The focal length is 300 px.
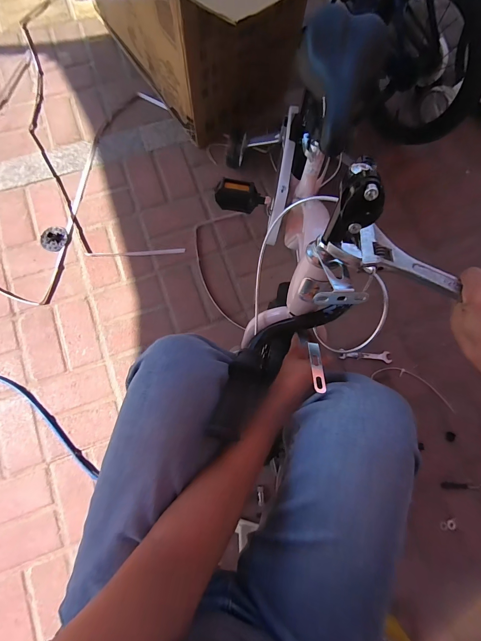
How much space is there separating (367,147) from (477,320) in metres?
0.83

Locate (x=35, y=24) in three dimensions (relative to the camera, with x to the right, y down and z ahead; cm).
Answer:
(-65.8, -94.7, 95.9)

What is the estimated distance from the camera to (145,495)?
31.7 cm

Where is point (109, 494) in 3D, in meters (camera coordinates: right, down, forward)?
(-0.144, 0.192, 0.330)

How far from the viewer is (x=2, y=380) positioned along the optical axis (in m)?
0.79

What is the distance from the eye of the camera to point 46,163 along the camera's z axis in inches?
35.17

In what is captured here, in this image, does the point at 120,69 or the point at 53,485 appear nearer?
the point at 53,485

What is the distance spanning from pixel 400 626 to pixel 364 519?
64.4 cm

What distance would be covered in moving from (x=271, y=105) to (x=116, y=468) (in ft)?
3.43

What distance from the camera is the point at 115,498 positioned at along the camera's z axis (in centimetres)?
32.4

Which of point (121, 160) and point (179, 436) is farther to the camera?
point (121, 160)

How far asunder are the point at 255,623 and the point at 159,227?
86.7 cm

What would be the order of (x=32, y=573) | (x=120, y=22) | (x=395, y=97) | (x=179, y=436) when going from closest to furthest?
(x=179, y=436) < (x=32, y=573) < (x=120, y=22) < (x=395, y=97)

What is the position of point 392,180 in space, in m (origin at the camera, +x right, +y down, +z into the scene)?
(0.480, -0.443, 0.944)

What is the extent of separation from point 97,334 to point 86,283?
0.497 feet

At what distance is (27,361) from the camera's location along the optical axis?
2.630 ft

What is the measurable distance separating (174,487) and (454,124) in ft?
3.58

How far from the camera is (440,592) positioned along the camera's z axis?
732 millimetres

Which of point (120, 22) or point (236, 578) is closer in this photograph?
point (236, 578)

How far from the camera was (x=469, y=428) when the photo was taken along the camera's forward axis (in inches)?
31.23

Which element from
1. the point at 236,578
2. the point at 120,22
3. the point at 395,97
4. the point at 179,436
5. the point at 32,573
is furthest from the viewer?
the point at 395,97

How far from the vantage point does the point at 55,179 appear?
0.89m

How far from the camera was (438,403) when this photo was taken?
2.704ft
